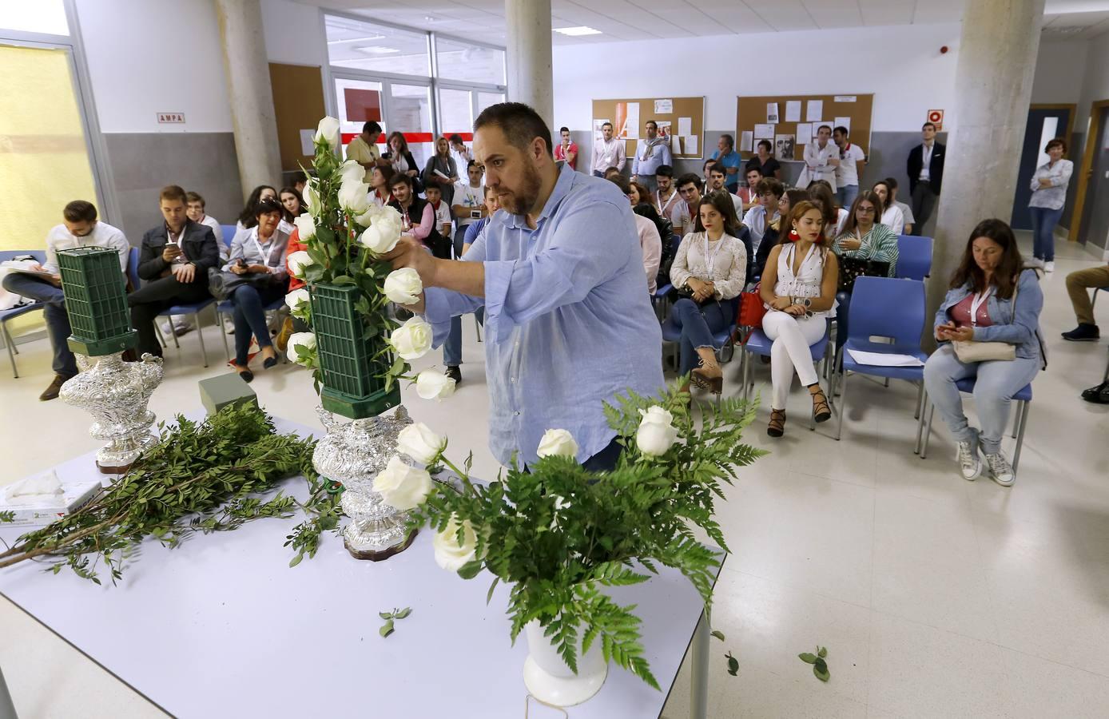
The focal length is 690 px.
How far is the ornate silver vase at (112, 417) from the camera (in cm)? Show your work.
Opposite edges: (114, 353), (114, 473)
Physical size ≈ 34.4 cm
Size in pixels = 473 − 353 = 120 px
Depth = focal length × physical size ÷ size in pixels = 690 × 34.4 ÷ 120 = 197.8 cm
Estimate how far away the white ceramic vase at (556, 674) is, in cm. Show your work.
Opposite edges: (537, 622), (537, 701)
Physical size ≈ 13.1 cm
Size in pixels = 701 − 622 = 79 px
Depth = focal length × physical size ÷ size in pixels = 690 × 13.1 ÷ 79 = 114.4 cm
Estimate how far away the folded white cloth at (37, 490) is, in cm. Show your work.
Opposite edges: (5, 502), (61, 484)
Physical size ≈ 15.0 cm
Size in pixels = √((61 − 5)² + (502 − 484)²) = 59 px
Depth = focal length × physical size ÷ size in pixels = 690 × 15.0 ÷ 59 = 175.4 cm
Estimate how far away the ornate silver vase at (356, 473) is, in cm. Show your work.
Opposite edges: (365, 418), (369, 560)
Physical size ≈ 31.5 cm
Size in pixels = √((369 − 365)² + (560 − 418)²) = 142 px
Depth = focal length × physical size ÷ size in pixels = 690 × 31.5 ÷ 142 = 153.1 cm
